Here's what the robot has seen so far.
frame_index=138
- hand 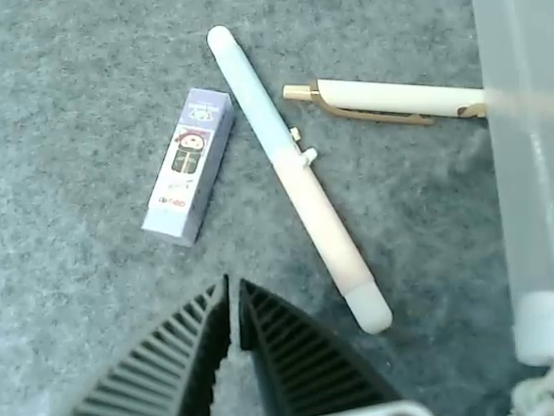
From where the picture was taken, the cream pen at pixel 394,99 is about 16.2 centimetres away.
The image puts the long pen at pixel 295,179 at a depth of 15.8 centimetres.
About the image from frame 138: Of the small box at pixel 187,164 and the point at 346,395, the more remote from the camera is the small box at pixel 187,164.
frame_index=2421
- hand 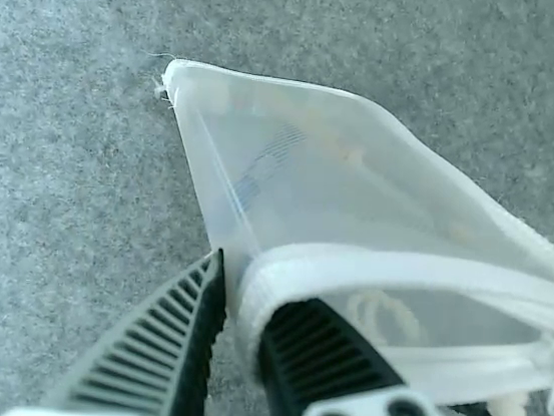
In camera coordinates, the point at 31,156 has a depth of 25.0 centimetres.
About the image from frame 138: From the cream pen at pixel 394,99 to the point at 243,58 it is 6.0 centimetres.
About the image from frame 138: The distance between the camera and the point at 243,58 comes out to 17.8 centimetres.
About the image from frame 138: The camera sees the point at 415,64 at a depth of 17.1 centimetres.
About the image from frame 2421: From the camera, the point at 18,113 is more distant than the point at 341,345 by 15.9 centimetres.
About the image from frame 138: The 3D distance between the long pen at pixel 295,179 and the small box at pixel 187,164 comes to 4.0 centimetres.
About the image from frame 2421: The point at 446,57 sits 30.2 centimetres from the camera.
